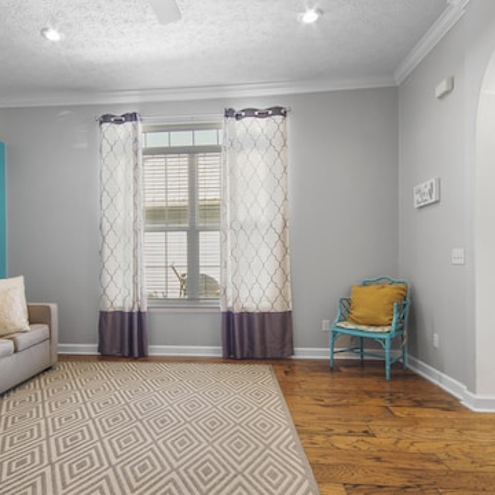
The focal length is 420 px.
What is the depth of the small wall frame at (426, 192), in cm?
372.5
